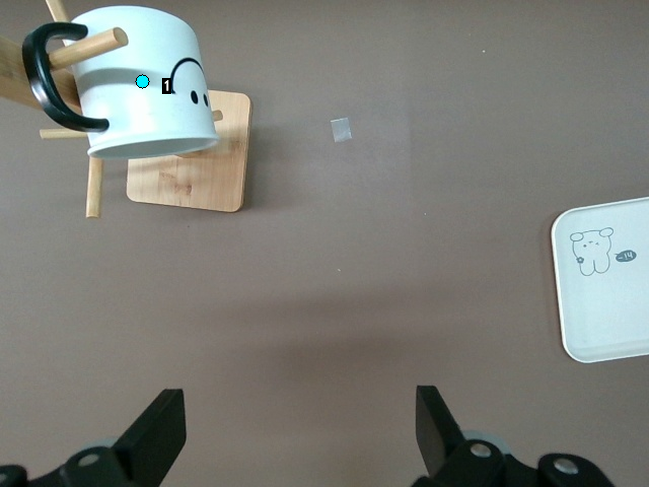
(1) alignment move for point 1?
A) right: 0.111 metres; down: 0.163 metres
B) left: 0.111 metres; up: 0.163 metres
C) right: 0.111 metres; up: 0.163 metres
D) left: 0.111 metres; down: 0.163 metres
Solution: B
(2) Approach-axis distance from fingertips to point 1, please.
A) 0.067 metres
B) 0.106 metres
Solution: B
